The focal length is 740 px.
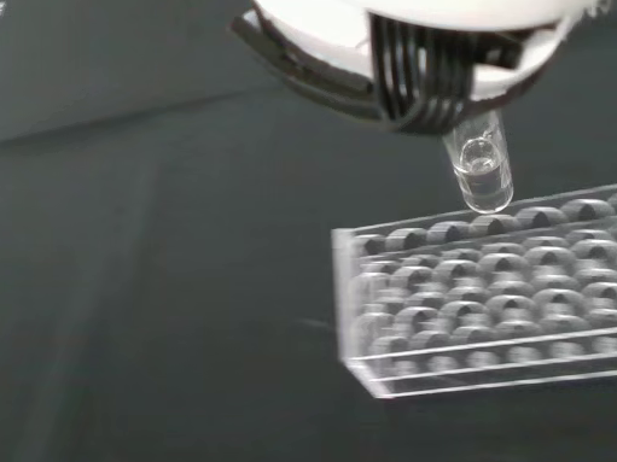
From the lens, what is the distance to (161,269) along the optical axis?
0.56 m

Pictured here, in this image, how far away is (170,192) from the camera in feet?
1.95

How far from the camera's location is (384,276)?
0.48 m

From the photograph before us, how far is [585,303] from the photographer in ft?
1.43

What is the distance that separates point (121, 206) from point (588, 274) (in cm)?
36.2

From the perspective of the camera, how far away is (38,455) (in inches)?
20.50

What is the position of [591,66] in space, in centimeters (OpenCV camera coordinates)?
(19.8, -11.6, 51.6)

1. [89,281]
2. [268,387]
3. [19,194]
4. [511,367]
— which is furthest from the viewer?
[19,194]

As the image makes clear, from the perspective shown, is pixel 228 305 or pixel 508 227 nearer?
pixel 508 227

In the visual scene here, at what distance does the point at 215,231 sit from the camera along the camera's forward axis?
1.839ft

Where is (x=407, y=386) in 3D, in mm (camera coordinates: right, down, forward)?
(61, 95, 451)

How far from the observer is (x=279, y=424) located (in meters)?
0.47

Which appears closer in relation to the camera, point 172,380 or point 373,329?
point 373,329

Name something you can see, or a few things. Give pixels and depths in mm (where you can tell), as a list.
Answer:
- test tube (481, 167)
- rack (527, 293): 451 mm

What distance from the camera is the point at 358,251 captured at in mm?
493

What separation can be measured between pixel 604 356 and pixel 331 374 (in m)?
0.16

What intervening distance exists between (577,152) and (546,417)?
179 mm

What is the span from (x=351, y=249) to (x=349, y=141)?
0.444 ft
